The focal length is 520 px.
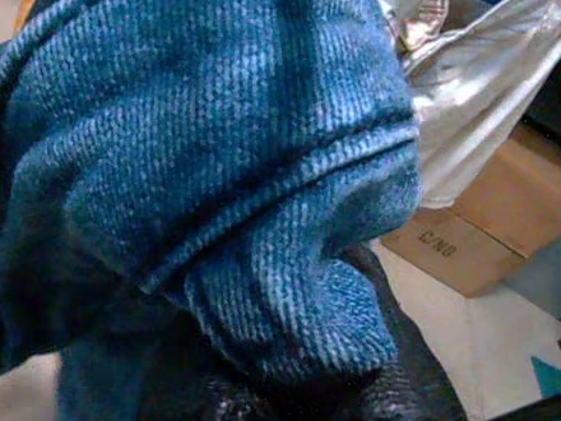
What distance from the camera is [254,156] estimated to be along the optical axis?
0.063 metres

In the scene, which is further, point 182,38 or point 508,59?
point 508,59

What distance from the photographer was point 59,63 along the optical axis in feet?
0.218

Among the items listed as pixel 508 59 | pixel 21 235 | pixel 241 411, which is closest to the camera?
pixel 241 411

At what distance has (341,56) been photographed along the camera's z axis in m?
0.068

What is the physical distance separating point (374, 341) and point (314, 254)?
0.50 inches

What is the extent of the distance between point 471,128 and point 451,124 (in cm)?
5.4

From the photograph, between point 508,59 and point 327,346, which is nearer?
point 327,346

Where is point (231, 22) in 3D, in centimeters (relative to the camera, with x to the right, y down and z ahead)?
(-0.6, -2.5, 6.6)

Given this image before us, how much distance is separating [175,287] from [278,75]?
1.15 inches

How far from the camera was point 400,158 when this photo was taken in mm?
67

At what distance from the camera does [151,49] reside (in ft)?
0.224

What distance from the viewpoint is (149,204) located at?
63 millimetres

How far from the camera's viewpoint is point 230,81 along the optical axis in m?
0.065

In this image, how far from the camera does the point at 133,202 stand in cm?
6.4

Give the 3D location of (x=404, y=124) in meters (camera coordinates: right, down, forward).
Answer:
(0.016, -0.011, 0.068)

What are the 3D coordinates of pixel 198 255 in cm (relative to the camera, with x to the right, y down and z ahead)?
(-1.0, 0.5, 6.1)

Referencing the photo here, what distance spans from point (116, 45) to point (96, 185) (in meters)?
0.020

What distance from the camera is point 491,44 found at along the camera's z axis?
1.600ft

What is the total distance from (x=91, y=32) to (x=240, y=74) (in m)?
0.023

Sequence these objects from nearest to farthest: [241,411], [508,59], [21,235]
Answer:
[241,411] → [21,235] → [508,59]
